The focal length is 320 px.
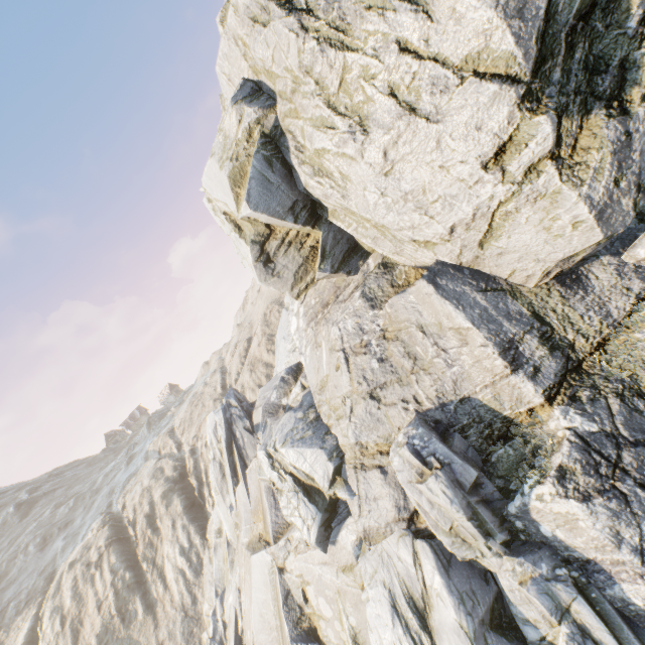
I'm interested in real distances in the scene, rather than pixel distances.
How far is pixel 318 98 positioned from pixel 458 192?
536 centimetres

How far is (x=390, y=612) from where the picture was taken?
34.3ft

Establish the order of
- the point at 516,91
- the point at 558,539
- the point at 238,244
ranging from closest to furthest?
the point at 516,91 → the point at 558,539 → the point at 238,244

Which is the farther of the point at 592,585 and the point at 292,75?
the point at 292,75

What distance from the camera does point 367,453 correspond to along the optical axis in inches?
510

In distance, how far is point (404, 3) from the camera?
297 inches

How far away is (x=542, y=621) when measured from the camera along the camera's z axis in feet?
26.6

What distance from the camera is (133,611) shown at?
2480 cm

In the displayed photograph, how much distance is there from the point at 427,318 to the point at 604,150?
20.2ft

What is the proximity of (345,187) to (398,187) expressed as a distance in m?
2.24

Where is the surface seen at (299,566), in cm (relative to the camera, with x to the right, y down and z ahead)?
(-105, 1128, 1488)

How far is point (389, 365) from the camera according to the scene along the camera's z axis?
1262 centimetres

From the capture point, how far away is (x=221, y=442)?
2158 centimetres

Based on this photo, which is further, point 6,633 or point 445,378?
point 6,633

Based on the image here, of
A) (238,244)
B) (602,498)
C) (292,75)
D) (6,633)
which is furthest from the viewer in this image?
(6,633)

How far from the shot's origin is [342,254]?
14.7 metres

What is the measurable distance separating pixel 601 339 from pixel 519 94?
6.69 m

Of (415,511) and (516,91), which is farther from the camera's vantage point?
(415,511)

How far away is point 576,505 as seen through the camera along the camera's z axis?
8.12 meters

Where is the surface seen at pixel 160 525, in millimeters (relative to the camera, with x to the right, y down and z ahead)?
(-14663, 18409, 29234)

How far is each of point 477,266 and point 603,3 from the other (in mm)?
6344

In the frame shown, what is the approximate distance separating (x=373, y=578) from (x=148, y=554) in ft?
84.0

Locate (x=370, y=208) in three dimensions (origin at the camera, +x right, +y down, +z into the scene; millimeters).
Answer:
(1641, -3921, 11055)
